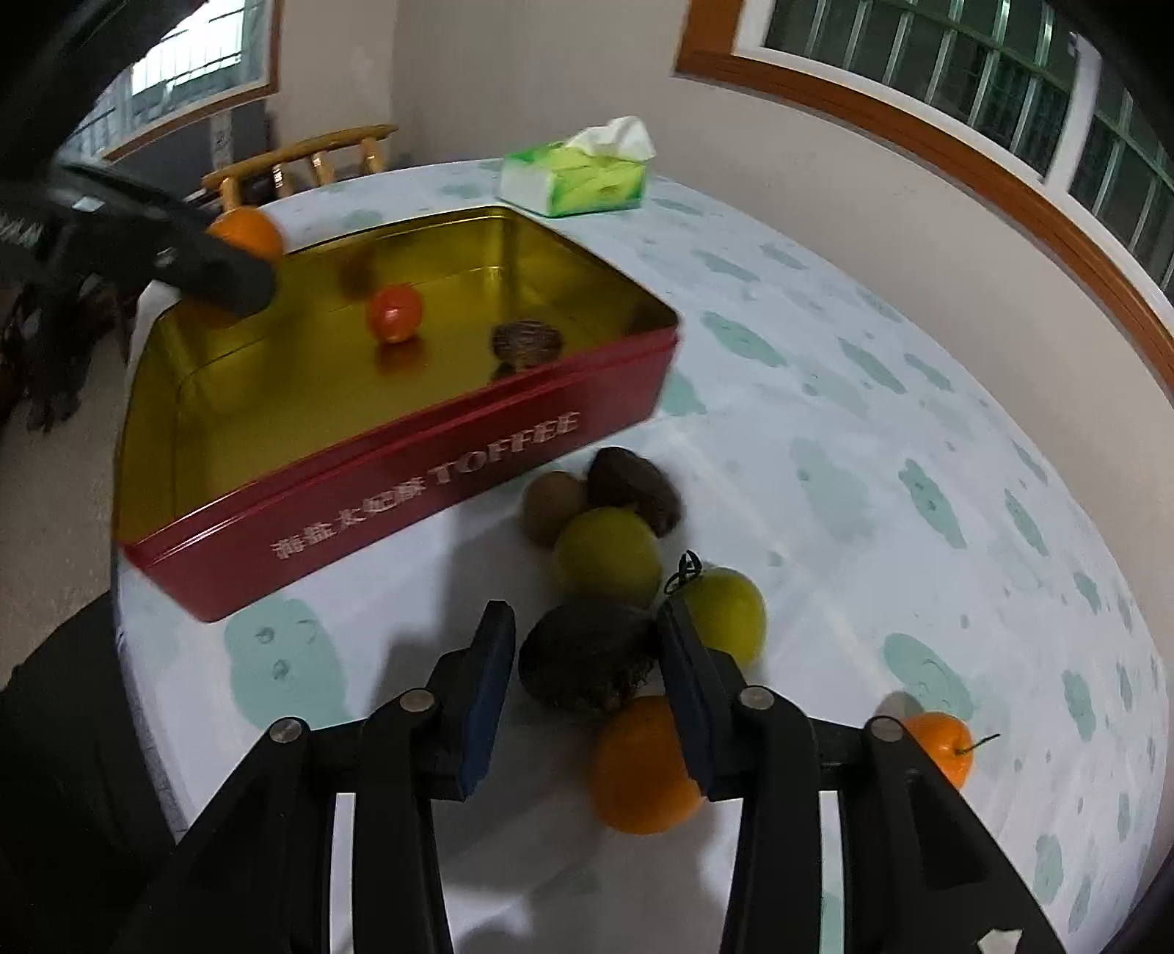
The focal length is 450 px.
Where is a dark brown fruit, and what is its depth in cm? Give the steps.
Location: (621, 478)
Edge pixels: (589, 469), (682, 511)
Size in pixels = √((682 − 589)² + (511 − 469)²) = 102 px
True size ≈ 3.6 cm
Depth = focal length × true size / size in pixels = 450 × 3.6 / 102 = 15.9 cm
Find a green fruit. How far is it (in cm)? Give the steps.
Location: (605, 555)
Edge pixels: (555, 544), (659, 562)
Size in pixels = √((659 − 555)² + (562 − 544)²) = 106 px
True size ≈ 3.2 cm
Depth = focal length × true size / size in pixels = 450 × 3.2 / 106 = 13.6 cm
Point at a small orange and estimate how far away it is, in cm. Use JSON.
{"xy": [642, 787], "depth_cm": 9.3}
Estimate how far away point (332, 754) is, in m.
0.063
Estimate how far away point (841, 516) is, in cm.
19.5
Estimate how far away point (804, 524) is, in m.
0.188
